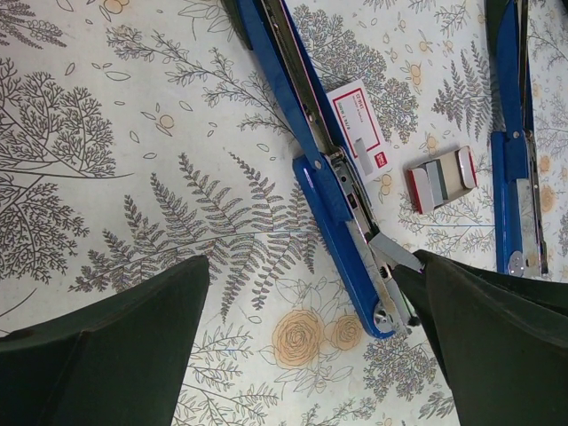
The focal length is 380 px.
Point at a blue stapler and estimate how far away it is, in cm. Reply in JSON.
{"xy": [522, 246], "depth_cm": 36.5}
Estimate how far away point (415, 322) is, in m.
0.269
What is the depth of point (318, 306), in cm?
26.5
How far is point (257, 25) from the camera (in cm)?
21.6
